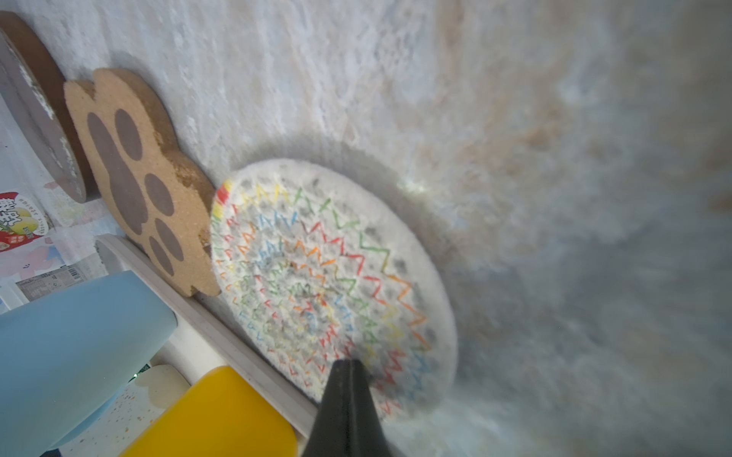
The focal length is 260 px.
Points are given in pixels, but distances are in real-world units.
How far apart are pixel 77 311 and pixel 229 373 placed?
0.108 metres

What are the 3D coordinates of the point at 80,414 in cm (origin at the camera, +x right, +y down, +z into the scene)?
(-16.4, 10.8, 15.7)

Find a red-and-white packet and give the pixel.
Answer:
[18, 221]

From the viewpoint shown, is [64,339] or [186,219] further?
[64,339]

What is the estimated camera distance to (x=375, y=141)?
0.203 feet

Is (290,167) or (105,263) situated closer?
(290,167)

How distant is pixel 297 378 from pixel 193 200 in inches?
3.43

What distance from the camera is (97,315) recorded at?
0.170 m

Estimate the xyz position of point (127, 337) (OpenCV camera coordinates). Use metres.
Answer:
(-0.152, 0.071, 0.178)

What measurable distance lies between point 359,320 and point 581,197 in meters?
0.059

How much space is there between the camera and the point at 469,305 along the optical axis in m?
0.065

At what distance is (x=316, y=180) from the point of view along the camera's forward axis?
67mm

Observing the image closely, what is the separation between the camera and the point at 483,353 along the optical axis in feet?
0.225

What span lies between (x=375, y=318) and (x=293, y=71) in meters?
0.066

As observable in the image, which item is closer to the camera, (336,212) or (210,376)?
(336,212)

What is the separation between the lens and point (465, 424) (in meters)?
0.083

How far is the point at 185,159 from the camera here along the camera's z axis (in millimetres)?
105

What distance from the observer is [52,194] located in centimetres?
29.4
